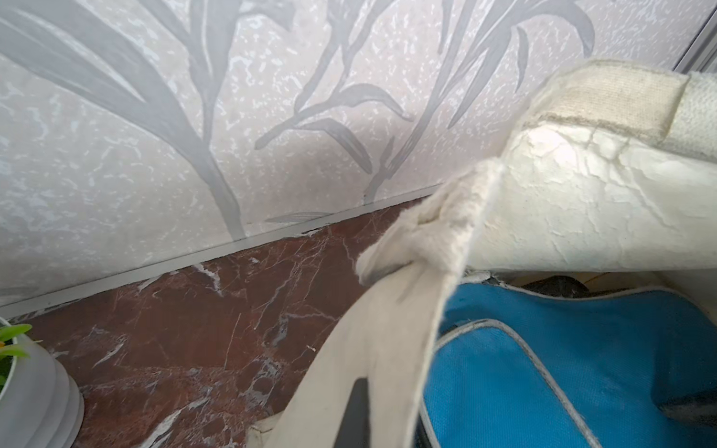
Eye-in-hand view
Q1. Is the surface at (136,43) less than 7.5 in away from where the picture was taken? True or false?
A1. False.

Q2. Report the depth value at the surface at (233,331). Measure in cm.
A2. ~39 cm.

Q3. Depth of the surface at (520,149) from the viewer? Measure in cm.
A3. ~17 cm.

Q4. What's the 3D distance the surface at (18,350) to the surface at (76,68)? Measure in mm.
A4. ~217 mm.

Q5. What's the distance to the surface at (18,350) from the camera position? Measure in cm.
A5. ~26 cm.

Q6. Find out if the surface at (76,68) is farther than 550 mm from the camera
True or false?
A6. False.

